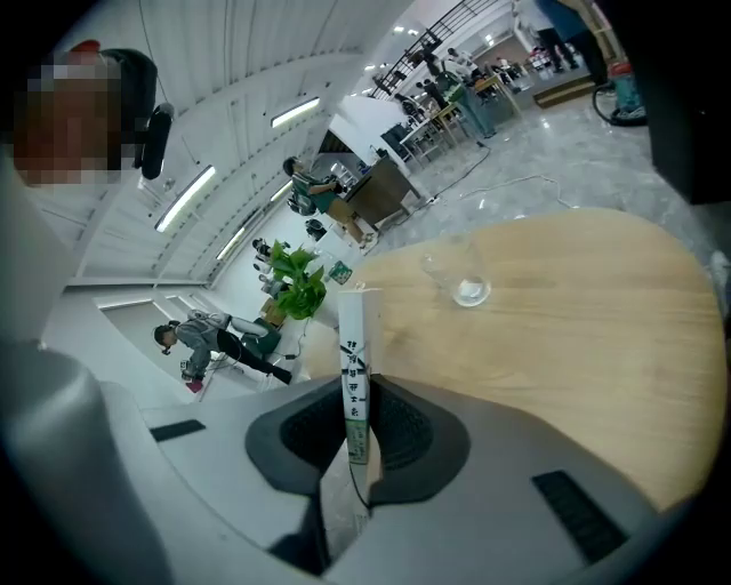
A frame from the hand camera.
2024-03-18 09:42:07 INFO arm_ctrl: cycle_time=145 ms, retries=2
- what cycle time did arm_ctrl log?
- 145 ms
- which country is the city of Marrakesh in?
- Morocco
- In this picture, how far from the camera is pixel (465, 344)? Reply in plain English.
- Roughly 8.6 in from the viewpoint.
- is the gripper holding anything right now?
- Yes, it has a slim, mostly white box with dark writing between its fingers.
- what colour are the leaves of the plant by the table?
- bright green
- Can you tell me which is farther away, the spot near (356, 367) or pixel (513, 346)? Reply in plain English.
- Pixel (513, 346) lies farther out.
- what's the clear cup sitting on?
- a light wood tabletop
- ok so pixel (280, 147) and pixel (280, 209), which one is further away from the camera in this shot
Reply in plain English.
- Pixel (280, 209), by depth.
